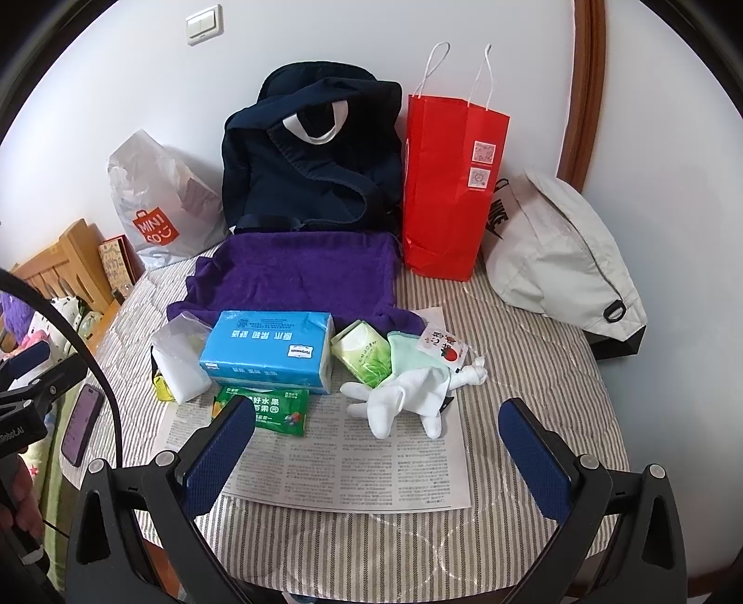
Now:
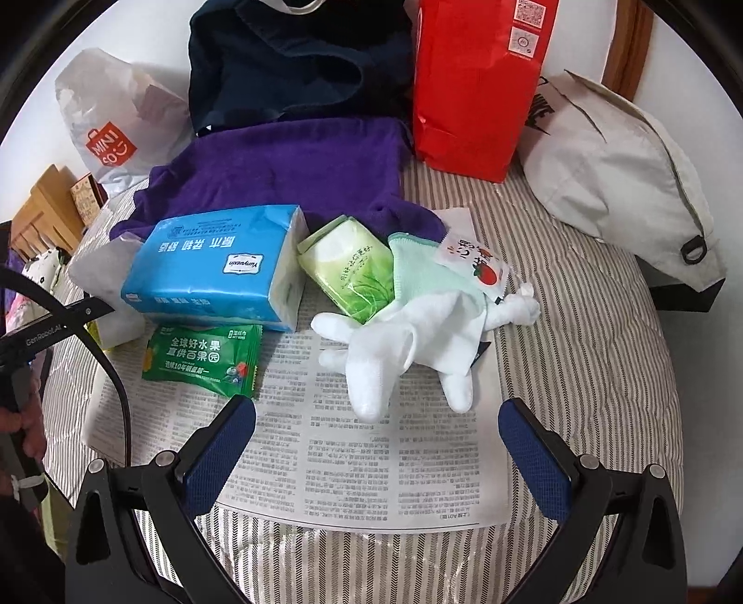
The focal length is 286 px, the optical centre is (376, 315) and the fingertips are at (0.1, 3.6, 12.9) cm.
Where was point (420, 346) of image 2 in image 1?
[407, 400]
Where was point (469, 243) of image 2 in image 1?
[440, 333]
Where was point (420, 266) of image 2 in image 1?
[407, 352]
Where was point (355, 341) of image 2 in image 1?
[371, 396]
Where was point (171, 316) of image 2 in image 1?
[238, 380]
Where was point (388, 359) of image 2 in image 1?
[389, 406]
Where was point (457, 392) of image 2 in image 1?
[432, 427]
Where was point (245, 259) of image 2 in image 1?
[302, 348]
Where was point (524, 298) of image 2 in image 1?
[475, 368]
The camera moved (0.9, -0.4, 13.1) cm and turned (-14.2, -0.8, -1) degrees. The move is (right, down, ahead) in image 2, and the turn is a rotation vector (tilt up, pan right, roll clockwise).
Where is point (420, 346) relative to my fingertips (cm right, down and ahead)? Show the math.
Match in image 1: (407, 400)
Lens distortion: too large to triangulate
Estimated depth ≈ 15.6 cm
Right of the camera = (x - centre x) × depth / focal length = (420 - 376) × 15.6 / 286 = 2.4 cm
Down from the camera = (y - centre y) × depth / focal length = (346 - 315) × 15.6 / 286 = 1.7 cm
Offset = (right, down, depth) - fingertips = (2.4, 1.7, 15.6) - (0.1, 3.6, 12.9) = (2.3, -1.9, 2.7) cm
Between the fingers? no
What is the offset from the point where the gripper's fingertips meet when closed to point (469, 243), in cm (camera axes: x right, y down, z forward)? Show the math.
Match in image 1: (440, 333)
Lens distortion: too large to triangulate
Estimated depth ≈ 23.4 cm
Right of the camera ≈ 8.0 cm
Down from the camera ≈ -6.3 cm
Offset = (right, down, depth) - fingertips = (8.0, -6.3, 23.4) - (0.1, 3.6, 12.9) = (7.9, -9.9, 10.5) cm
Between the fingers? no
